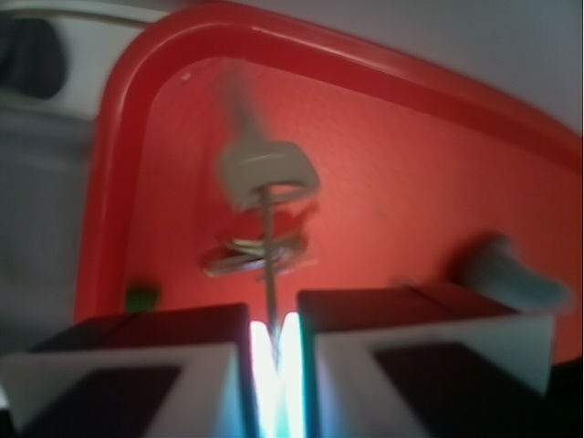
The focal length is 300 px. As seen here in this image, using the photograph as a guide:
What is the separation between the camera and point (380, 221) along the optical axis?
0.553ft

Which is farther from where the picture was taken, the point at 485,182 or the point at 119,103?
the point at 485,182

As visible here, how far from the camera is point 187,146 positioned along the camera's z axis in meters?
0.147

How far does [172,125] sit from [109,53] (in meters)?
0.042

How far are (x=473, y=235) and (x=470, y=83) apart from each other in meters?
0.086

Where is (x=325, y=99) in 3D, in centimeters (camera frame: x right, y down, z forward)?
(2.4, -6.2, 15.1)

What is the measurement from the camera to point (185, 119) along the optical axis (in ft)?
0.473

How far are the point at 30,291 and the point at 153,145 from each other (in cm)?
10.6

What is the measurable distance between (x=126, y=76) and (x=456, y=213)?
0.185m

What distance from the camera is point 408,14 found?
131 mm

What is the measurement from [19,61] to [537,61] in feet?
0.858

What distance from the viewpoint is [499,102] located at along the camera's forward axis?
150 mm

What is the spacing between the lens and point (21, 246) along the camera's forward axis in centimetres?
15.0

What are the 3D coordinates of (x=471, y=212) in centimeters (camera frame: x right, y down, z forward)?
(11.4, -0.7, 17.3)

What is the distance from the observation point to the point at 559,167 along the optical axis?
17.3 centimetres

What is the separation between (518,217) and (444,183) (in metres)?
0.058

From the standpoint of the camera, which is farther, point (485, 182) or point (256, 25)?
point (485, 182)

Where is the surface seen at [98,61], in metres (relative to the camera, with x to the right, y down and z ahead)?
(-0.082, -0.074, 0.130)

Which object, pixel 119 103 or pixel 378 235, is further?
pixel 378 235

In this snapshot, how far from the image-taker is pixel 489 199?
173mm

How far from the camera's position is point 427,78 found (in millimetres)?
142
